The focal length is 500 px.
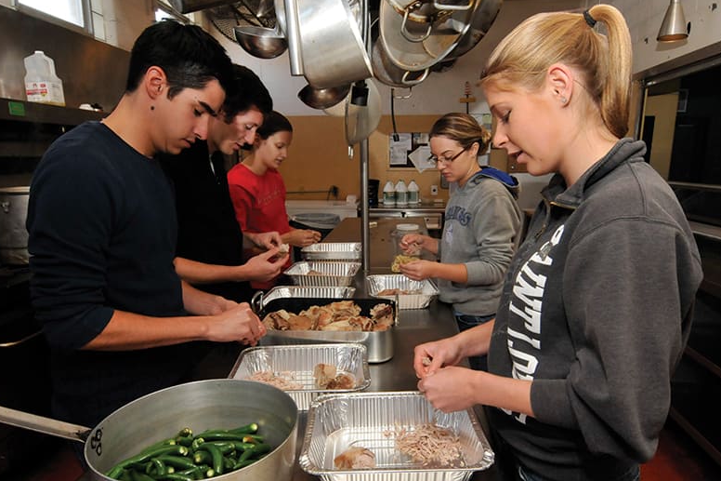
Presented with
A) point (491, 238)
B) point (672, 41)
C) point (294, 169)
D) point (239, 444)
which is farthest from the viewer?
point (294, 169)

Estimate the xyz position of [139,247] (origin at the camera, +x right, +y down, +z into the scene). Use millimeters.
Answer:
(-548, 19, 1246)

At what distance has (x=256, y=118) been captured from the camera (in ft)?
7.27

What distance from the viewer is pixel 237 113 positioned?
7.12ft

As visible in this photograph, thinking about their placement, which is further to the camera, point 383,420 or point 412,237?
point 412,237

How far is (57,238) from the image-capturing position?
1.08 metres

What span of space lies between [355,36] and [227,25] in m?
0.94

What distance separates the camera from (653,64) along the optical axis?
4140mm

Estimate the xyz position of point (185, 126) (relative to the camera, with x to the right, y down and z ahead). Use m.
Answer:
(-0.46, -0.29, 1.32)

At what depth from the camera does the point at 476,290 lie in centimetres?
206

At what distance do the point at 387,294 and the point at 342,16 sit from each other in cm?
116

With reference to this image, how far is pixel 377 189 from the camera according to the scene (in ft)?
20.6

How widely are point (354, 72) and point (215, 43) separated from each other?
38cm

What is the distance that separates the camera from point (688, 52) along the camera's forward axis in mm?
3639

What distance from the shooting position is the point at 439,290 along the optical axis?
2.18 metres

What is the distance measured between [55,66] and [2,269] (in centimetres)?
152

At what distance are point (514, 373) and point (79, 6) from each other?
4117 millimetres

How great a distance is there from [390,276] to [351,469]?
161 cm

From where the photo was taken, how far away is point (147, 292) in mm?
1292

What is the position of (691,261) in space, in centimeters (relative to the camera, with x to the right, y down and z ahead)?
(51, 3, 77)

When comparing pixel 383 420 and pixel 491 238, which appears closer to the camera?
pixel 383 420

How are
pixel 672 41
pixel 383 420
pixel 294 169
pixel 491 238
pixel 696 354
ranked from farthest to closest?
pixel 294 169
pixel 672 41
pixel 696 354
pixel 491 238
pixel 383 420

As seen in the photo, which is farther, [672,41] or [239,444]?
[672,41]
